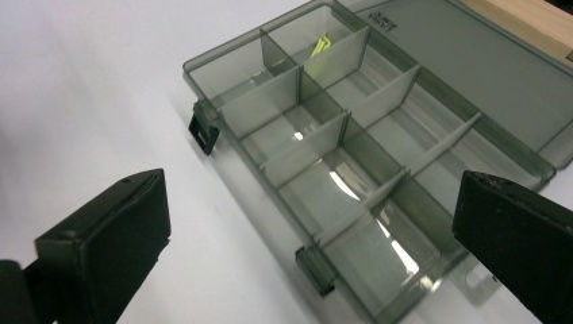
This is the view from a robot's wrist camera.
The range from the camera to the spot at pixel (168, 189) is 202 mm.
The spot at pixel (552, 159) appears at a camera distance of 197 mm.
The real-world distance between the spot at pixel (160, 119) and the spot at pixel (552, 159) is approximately 283 mm.
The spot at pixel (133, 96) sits 242 mm from the camera.
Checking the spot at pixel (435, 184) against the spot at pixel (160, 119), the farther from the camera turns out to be the spot at pixel (160, 119).
